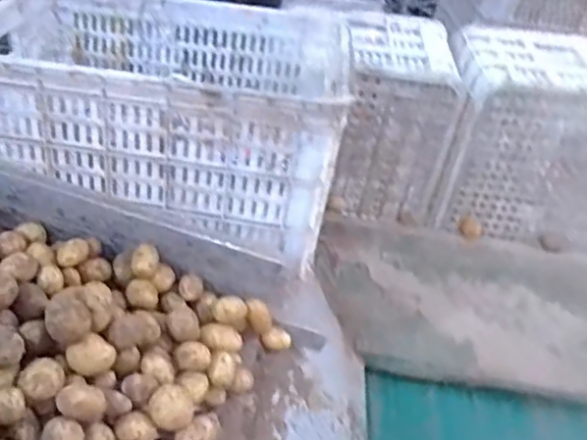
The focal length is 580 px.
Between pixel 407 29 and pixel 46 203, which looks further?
pixel 407 29

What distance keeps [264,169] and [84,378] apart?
1.102 ft

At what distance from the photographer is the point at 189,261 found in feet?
2.595

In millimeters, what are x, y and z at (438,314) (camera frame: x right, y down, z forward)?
(246, 164, 1038)

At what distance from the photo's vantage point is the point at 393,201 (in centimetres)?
116.7

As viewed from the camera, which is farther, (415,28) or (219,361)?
(415,28)

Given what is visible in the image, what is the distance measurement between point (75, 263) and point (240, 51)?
47.9 cm

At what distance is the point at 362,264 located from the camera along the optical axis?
105.9cm

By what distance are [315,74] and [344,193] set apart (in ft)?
0.851

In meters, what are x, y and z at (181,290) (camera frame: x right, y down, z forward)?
(-0.150, 0.094, 0.759)

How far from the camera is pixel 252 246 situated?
0.805 meters

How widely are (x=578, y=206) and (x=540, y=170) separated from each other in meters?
0.107

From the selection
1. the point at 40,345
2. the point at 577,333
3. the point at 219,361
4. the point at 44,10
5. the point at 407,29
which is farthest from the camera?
the point at 407,29

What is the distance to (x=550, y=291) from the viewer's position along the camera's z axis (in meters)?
1.076

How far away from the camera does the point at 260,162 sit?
29.36 inches

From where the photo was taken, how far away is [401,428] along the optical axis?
935 mm

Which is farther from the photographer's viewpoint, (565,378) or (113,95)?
(565,378)

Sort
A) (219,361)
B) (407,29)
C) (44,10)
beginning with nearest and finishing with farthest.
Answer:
1. (219,361)
2. (44,10)
3. (407,29)

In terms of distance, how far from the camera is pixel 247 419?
2.334 feet

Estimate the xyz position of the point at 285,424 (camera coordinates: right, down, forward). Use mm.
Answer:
(-12, 267, 752)

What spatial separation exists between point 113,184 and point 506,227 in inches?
29.87

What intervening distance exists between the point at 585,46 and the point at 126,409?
3.594 feet

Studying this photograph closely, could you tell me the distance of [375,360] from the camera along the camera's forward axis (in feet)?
3.309
